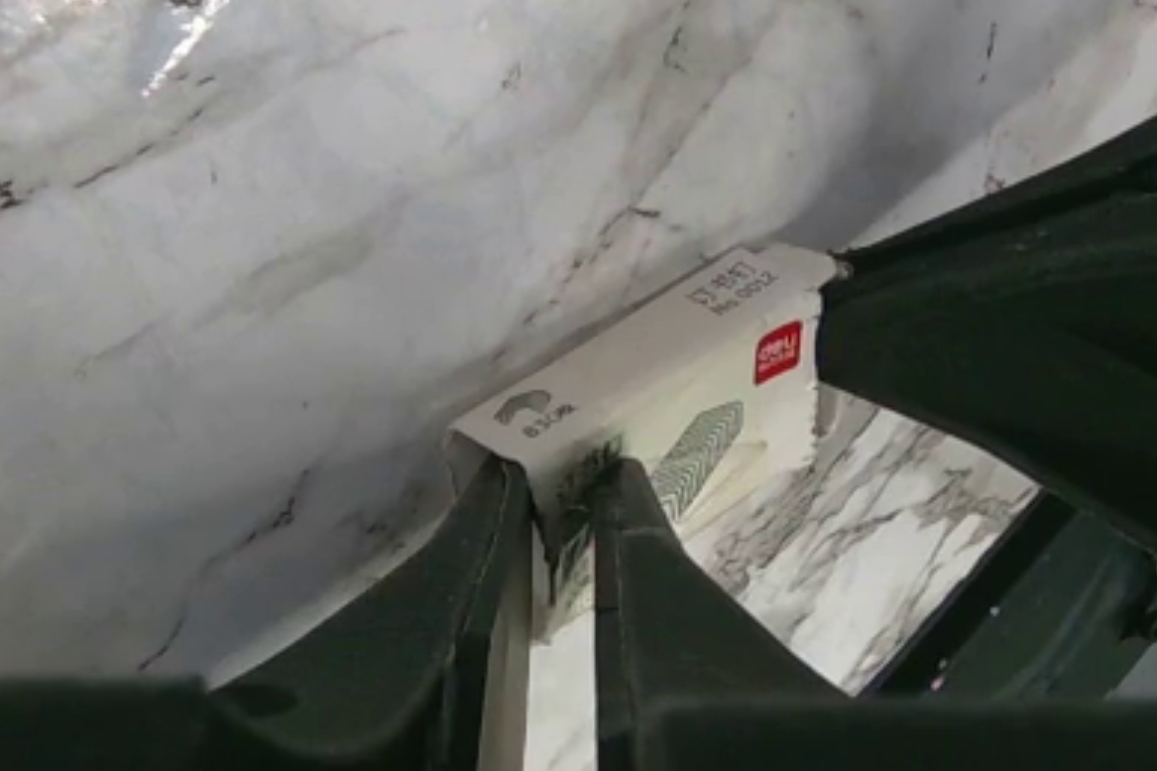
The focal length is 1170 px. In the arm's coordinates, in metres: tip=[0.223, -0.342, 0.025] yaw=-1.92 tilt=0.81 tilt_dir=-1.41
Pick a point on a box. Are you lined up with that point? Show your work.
Box: at (655, 397)
Where the gripper would land if lowered vertically: (518, 446)
Error right in the picture ≈ 0.011 m
Error up in the picture ≈ 0.009 m
Picture right, in the arm's axes = (cos(yaw), sin(yaw)) = (cos(-1.92), sin(-1.92)) = (-0.342, -0.940)
Picture up, in the arm's axes = (-sin(yaw), cos(yaw)) = (0.940, -0.342)
Move = error right * picture right + error up * picture up = 0.011 * (-0.342, -0.940) + 0.009 * (0.940, -0.342) = (0.005, -0.013) m
Goal = tip + move = (0.223, -0.342) + (0.005, -0.013) = (0.228, -0.355) m
Distance to move = sqrt(0.005^2 + (-0.013)^2) = 0.014 m
Lined up (within 0.02 m)? 0.014 < 0.02, so yes
